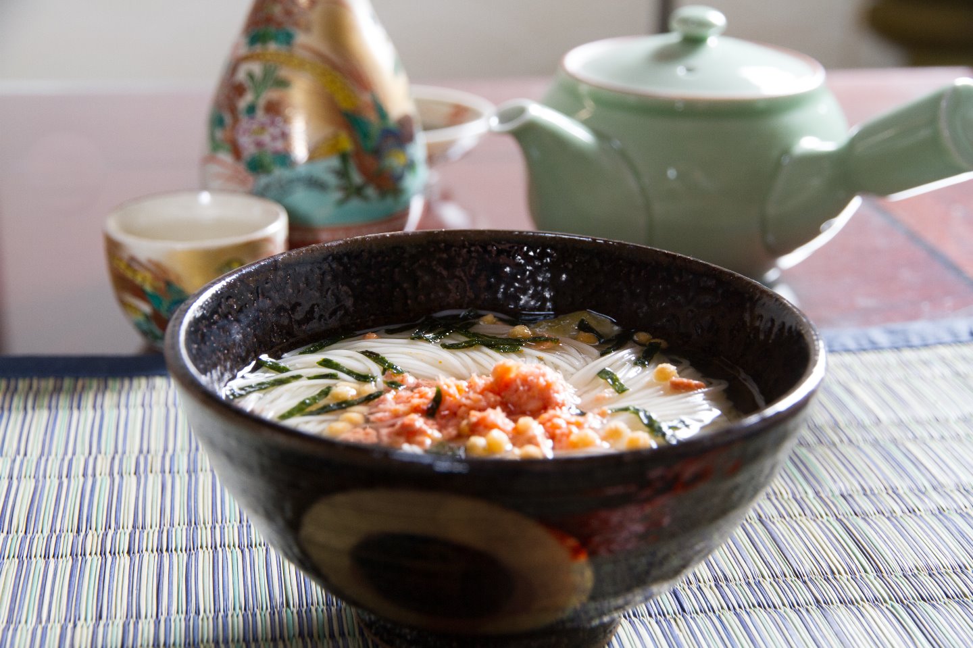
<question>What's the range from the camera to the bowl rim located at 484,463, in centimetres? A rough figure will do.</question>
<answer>It's about 27 cm away.</answer>
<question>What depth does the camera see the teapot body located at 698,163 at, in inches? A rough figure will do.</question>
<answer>It's about 19 in away.</answer>
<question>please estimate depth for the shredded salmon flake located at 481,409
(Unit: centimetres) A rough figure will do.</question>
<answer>Around 33 cm.</answer>
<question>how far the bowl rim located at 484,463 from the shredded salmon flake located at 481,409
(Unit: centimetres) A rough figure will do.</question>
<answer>It's about 6 cm.</answer>
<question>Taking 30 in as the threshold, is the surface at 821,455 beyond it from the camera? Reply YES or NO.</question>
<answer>NO.</answer>
